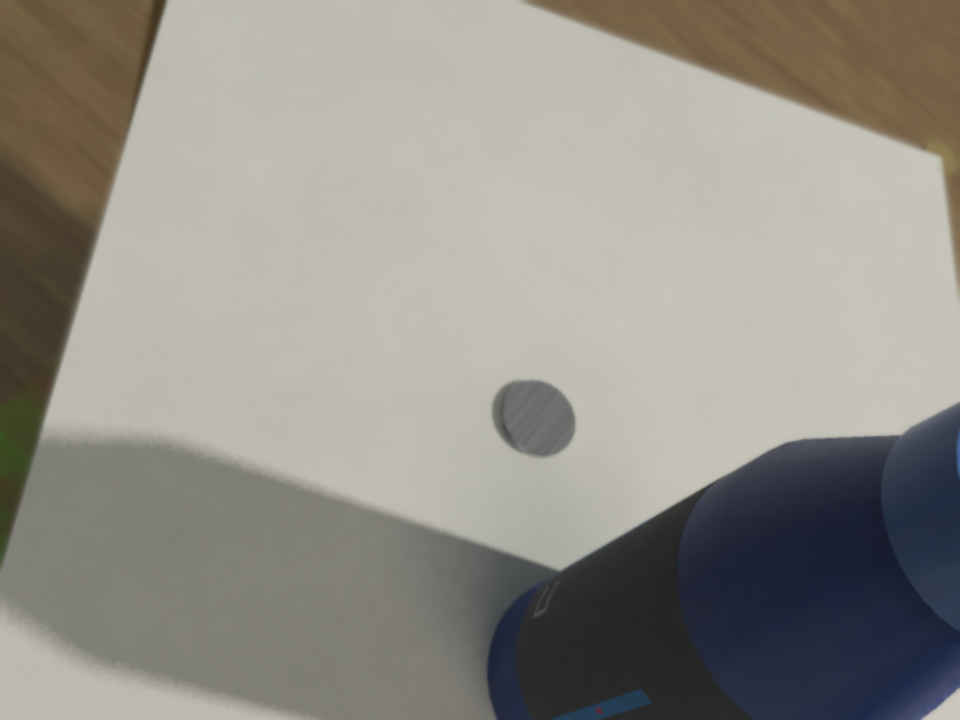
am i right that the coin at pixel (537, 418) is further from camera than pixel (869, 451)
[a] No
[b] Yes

b

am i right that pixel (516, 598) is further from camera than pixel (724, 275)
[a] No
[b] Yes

a

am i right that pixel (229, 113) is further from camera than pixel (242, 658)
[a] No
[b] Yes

b

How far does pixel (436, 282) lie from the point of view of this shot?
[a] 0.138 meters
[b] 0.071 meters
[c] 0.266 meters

c

